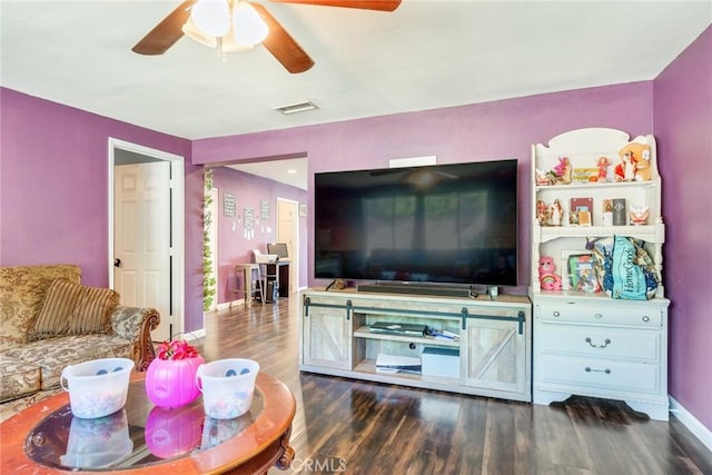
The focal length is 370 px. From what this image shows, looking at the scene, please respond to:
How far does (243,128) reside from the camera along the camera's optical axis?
3.93m

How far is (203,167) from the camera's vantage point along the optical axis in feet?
14.9

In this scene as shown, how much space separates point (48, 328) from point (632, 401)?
401 cm

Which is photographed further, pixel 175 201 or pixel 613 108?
pixel 175 201

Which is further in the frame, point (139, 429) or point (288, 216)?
point (288, 216)

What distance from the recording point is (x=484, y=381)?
2672 millimetres

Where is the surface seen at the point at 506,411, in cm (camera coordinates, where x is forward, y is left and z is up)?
(248, -101, -117)

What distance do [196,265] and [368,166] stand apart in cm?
244

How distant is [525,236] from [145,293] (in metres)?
4.02

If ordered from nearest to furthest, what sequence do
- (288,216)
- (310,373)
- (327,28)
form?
1. (327,28)
2. (310,373)
3. (288,216)

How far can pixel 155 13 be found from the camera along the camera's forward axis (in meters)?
1.93

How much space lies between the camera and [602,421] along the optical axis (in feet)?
7.66

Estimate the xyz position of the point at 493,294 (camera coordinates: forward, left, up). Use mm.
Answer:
(2834, -1055, -436)

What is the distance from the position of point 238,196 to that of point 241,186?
20cm

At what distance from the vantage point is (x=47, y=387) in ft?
7.18

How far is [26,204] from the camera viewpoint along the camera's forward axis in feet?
9.62

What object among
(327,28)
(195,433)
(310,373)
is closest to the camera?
(195,433)

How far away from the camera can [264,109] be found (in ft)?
11.0

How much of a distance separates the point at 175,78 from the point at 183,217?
1914 mm

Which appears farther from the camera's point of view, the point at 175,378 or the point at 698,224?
the point at 698,224

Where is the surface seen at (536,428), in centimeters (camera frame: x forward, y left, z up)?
(224, -110, -116)

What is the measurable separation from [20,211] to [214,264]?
3.14 meters

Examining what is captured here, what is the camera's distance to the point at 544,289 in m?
2.79
